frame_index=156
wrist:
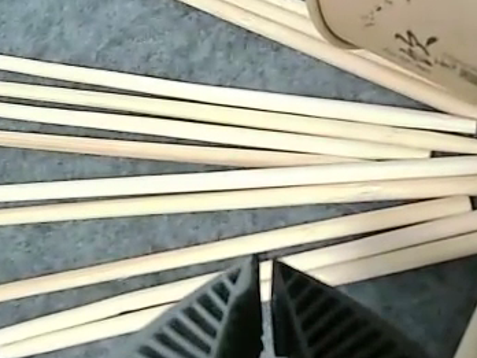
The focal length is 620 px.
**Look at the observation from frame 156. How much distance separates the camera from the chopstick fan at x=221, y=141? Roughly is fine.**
19 cm

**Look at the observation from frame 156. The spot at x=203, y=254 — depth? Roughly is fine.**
18 cm

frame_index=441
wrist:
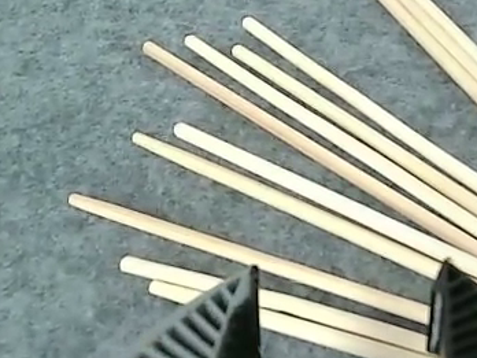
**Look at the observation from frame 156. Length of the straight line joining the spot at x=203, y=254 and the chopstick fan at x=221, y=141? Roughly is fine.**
4 cm

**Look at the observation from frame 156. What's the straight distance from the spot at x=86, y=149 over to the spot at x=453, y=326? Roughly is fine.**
13 cm

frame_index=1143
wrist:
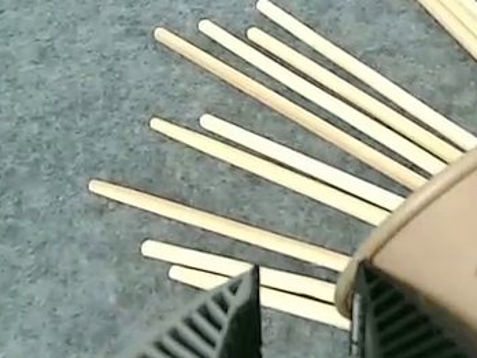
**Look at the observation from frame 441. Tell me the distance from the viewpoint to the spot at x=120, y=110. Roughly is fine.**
25 cm

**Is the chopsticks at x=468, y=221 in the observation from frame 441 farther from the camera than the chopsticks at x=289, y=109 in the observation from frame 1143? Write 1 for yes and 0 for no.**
0

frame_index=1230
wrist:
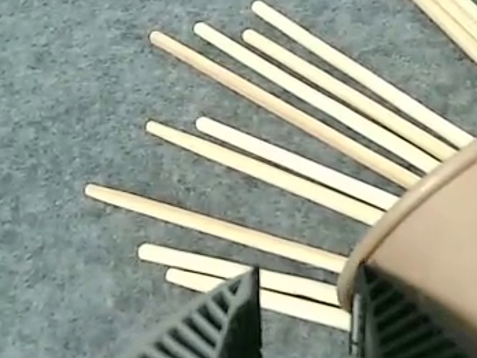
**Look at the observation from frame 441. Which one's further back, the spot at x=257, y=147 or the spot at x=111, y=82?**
The spot at x=111, y=82

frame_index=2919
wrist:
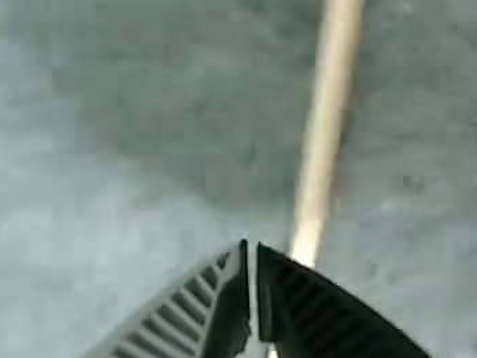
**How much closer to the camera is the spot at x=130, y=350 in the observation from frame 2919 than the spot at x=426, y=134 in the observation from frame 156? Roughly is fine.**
7 cm

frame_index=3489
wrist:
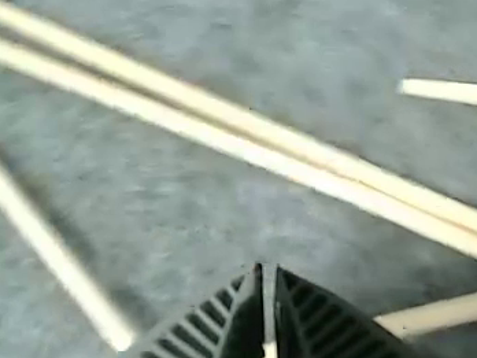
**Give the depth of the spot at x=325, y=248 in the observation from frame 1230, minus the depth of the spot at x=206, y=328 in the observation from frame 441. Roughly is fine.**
8 cm

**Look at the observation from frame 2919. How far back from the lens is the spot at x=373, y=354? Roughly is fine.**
10 cm

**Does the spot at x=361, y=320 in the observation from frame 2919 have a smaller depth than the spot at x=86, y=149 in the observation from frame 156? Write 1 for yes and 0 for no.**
1

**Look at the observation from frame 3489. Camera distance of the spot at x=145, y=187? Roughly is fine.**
18 cm

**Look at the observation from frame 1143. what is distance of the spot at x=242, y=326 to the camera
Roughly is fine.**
12 cm

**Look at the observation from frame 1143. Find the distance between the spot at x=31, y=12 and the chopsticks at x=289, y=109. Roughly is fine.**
14 cm

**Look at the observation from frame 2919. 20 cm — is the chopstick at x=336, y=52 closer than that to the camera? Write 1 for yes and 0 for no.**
1

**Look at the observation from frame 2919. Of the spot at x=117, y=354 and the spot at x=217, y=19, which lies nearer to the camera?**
The spot at x=117, y=354

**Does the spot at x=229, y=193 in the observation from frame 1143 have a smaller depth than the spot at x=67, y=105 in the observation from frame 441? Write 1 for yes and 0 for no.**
1

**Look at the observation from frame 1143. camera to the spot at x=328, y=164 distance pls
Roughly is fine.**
21 cm

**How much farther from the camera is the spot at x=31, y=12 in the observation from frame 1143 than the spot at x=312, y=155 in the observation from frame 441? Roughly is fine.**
7 cm

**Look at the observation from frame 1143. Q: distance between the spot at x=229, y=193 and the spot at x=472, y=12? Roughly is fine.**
11 cm

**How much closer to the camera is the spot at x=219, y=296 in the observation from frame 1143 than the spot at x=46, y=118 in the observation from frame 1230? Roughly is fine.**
13 cm

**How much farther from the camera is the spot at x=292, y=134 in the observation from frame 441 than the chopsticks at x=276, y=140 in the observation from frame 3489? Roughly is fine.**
5 cm

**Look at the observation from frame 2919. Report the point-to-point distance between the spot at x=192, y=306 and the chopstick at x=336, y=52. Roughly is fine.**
6 cm

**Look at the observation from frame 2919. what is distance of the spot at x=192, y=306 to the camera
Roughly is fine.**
11 cm

